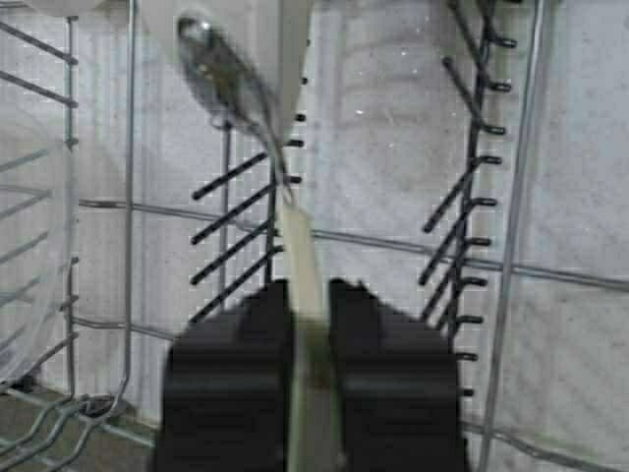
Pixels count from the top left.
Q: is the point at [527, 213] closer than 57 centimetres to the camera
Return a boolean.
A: True
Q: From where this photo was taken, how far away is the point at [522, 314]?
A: Roughly 30.5 centimetres.
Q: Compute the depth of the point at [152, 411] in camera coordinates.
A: Roughly 41.0 centimetres.
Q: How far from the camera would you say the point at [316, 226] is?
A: Roughly 34.8 centimetres.
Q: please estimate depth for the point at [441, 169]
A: Roughly 31.5 centimetres.
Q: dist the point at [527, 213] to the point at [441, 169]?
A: Roughly 4.5 centimetres.
